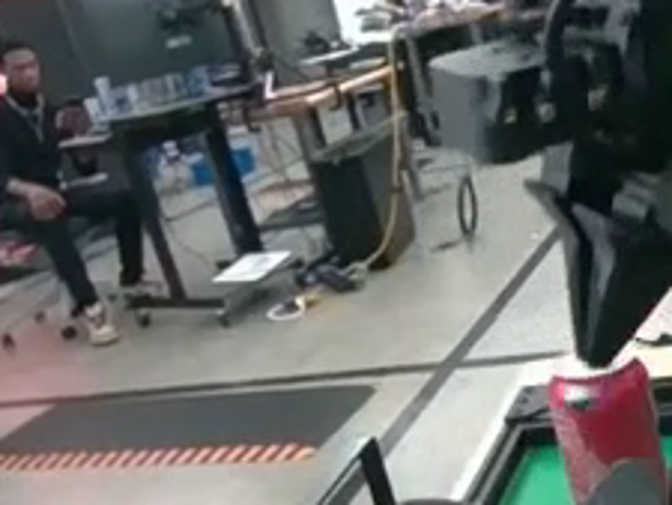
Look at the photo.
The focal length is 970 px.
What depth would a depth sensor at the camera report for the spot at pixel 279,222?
5.31 m
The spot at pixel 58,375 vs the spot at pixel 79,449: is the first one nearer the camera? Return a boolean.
false
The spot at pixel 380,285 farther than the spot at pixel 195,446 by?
1.16 m
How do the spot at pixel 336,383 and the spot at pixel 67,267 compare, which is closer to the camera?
the spot at pixel 336,383
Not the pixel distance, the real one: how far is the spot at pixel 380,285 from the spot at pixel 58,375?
1.40 m
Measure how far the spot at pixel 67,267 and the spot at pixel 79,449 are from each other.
1.29 m
